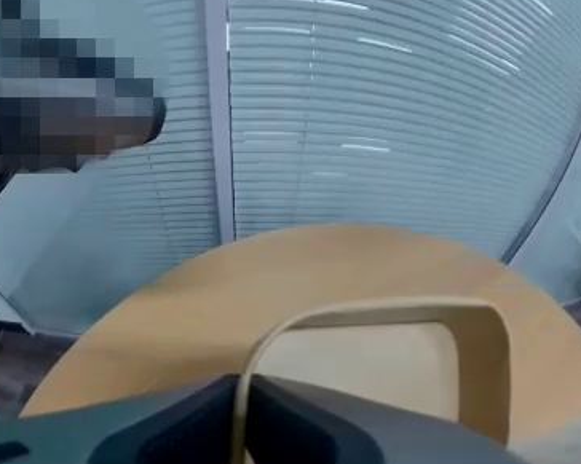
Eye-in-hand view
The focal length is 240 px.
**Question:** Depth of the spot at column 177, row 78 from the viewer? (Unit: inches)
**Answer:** 14.7 in

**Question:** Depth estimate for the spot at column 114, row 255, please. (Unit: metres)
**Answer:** 0.574 m

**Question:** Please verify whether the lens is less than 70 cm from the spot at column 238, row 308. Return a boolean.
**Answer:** true

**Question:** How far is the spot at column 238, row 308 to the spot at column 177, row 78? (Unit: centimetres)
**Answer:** 41.3 cm

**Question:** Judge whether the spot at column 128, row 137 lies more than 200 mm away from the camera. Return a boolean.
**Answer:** false

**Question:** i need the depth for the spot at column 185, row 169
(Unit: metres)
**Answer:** 0.473 m

